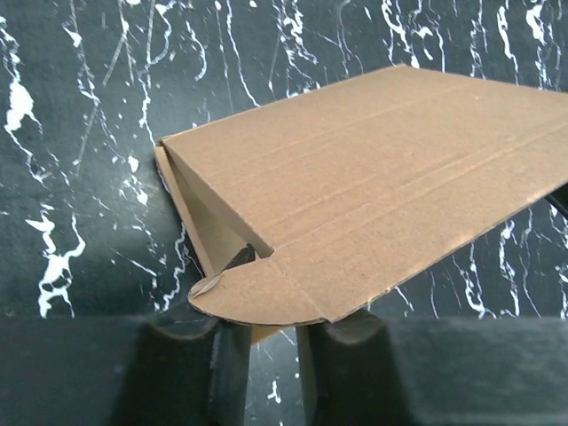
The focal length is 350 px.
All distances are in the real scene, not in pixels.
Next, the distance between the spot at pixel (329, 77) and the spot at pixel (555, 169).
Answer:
Roughly 18.6 cm.
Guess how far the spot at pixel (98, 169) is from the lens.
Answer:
Roughly 21.2 cm.
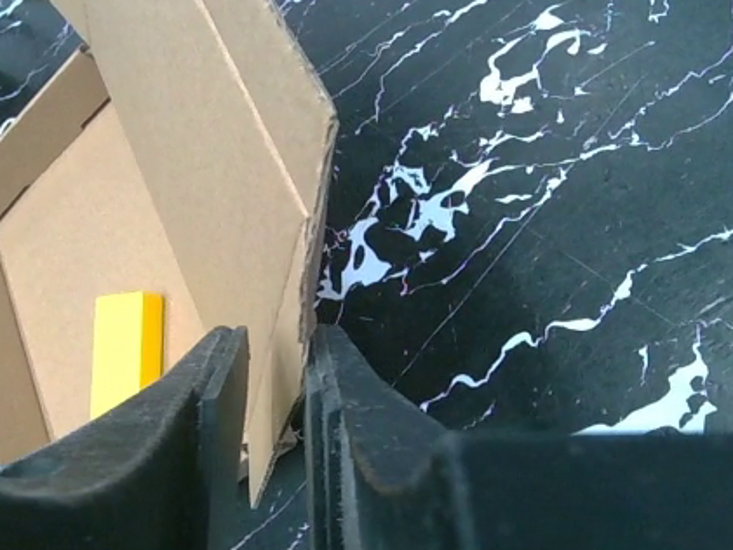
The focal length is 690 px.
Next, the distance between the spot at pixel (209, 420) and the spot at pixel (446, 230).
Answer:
Roughly 16.8 cm.
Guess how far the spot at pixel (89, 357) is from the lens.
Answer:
Roughly 31.6 cm.
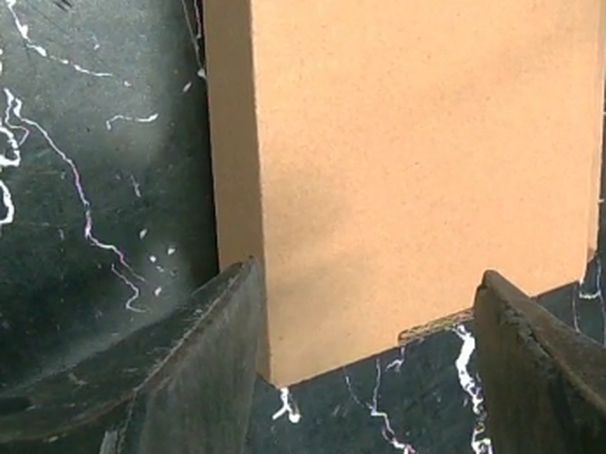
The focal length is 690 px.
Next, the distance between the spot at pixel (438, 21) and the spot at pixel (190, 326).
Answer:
Roughly 11.5 cm.
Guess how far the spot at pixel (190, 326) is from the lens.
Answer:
Roughly 10.8 cm.
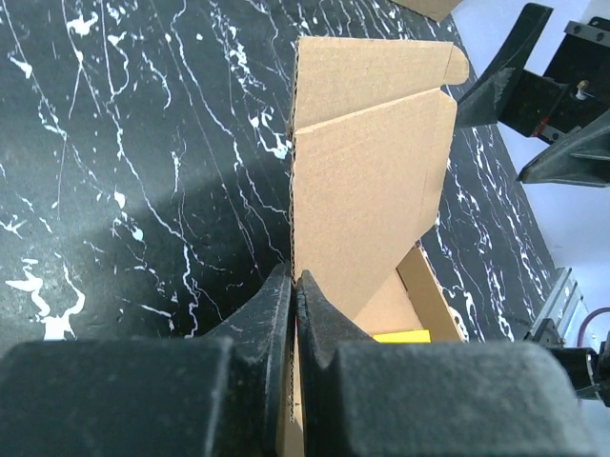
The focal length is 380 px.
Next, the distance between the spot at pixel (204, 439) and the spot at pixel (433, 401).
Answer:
Roughly 1.9 cm.
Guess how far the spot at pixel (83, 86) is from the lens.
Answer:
Roughly 21.3 cm.
